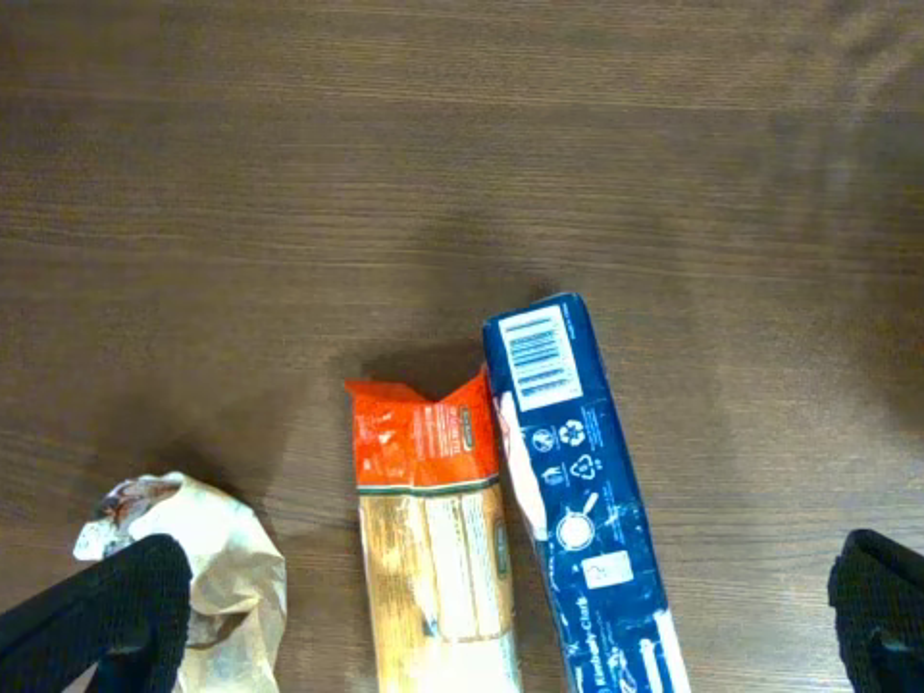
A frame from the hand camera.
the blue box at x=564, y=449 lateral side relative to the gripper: right
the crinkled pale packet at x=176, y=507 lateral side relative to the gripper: left
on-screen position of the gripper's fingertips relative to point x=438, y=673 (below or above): above
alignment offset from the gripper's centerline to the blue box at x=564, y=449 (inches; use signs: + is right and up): (1, -4)
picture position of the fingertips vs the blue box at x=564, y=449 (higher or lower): lower
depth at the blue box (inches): 12
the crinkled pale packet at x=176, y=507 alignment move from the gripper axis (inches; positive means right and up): (-7, -6)
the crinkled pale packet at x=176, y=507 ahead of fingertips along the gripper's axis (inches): 7
